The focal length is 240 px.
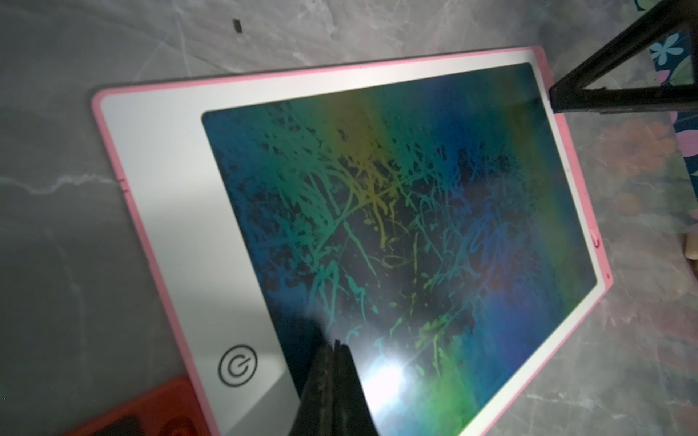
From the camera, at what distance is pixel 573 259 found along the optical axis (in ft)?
0.556

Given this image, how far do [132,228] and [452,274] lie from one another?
0.433 ft

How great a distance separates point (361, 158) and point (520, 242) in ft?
0.379

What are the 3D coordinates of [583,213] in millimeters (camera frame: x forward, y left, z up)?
(181, -181, 3)

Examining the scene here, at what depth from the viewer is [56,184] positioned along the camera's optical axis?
0.226 ft

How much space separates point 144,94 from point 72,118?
0.020 meters

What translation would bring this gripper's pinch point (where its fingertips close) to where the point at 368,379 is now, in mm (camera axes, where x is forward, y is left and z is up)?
(2, -11, -10)

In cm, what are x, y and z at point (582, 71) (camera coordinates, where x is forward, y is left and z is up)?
(15.9, -15.8, 9.0)

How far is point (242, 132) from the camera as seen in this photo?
89 millimetres

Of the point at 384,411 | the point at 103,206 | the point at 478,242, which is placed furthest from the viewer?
the point at 478,242

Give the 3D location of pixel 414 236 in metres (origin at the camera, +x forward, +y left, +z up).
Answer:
(0.116, -0.035, -0.008)

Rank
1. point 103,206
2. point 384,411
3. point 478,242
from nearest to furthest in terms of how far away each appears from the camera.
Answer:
point 103,206
point 384,411
point 478,242

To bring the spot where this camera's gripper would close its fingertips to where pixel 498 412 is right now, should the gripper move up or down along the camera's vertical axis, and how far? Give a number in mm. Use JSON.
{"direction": "down", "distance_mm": 45}

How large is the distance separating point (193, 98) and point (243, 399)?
0.096 meters

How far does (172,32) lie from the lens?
0.275 feet

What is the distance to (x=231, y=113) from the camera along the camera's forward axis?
87mm

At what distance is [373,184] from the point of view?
4.32 inches

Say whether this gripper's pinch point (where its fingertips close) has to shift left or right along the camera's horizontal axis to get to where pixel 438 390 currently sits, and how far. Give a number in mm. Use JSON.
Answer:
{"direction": "right", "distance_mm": 45}

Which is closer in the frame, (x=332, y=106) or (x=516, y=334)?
(x=332, y=106)

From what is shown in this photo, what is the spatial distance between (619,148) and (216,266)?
0.320 meters

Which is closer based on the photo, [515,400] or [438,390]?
[438,390]

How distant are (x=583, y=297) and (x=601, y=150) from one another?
0.116 m

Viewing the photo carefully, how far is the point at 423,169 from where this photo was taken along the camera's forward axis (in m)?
0.123

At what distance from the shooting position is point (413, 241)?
0.115 m

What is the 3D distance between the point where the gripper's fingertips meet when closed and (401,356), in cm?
2.8

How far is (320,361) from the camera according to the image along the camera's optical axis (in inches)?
3.24

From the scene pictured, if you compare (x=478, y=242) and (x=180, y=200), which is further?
(x=478, y=242)
